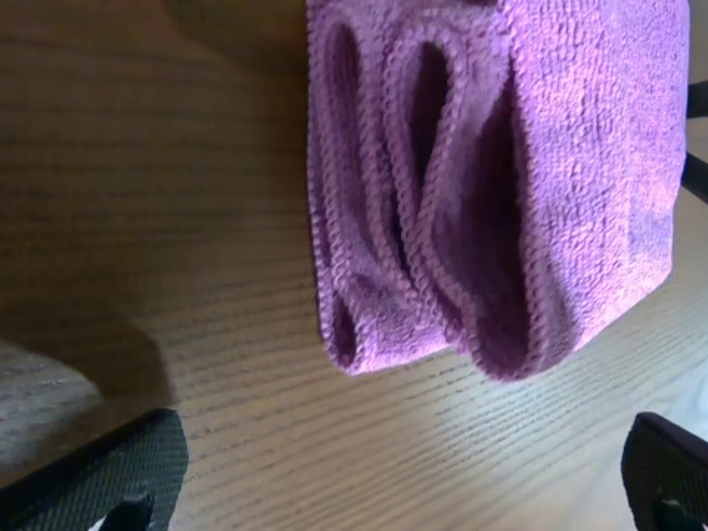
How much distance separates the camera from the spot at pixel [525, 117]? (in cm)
9.3 centimeters.

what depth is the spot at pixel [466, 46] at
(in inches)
3.4 inches.

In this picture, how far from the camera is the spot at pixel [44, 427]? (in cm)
9.5 centimeters.

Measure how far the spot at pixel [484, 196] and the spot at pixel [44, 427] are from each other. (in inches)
3.8 inches.

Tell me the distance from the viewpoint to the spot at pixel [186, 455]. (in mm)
102 millimeters.

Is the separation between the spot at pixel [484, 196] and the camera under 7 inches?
Yes.

